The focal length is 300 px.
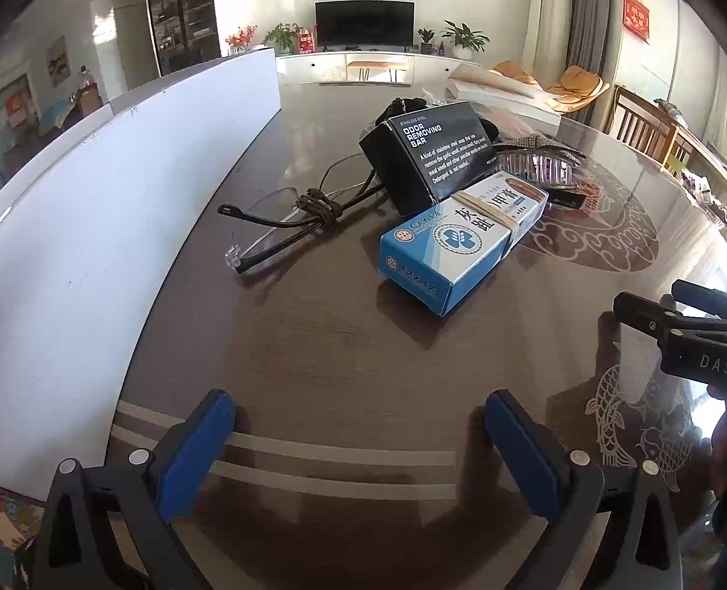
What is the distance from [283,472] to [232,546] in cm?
4.0

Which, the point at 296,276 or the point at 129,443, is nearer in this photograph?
the point at 129,443

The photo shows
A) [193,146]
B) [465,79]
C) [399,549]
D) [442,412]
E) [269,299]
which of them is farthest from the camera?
[465,79]

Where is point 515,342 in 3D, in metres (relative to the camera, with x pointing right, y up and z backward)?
(0.075, -0.023, -0.134)

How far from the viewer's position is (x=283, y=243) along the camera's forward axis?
0.165 m

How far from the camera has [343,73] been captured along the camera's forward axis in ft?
7.290

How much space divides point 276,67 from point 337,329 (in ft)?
1.309

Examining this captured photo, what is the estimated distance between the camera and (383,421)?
111mm

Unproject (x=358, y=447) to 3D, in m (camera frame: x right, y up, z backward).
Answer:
(-0.002, -0.058, -0.105)

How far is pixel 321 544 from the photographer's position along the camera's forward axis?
80 millimetres

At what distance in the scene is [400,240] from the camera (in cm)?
13.4

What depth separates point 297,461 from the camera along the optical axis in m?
0.100

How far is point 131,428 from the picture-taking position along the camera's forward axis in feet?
0.332

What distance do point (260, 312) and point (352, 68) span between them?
9.107ft

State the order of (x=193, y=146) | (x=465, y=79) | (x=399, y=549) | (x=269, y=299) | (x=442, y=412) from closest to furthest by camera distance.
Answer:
(x=399, y=549), (x=442, y=412), (x=269, y=299), (x=193, y=146), (x=465, y=79)

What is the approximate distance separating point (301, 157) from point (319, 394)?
0.725 ft

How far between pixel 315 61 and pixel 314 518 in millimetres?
3061

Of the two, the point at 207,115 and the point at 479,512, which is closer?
the point at 479,512

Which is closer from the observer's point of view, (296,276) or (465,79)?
(296,276)

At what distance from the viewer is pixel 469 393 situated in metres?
0.118

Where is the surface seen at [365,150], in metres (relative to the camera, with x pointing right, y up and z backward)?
(0.002, 0.090, -0.171)

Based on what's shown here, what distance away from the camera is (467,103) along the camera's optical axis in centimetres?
19.1

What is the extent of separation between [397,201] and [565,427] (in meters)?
0.158
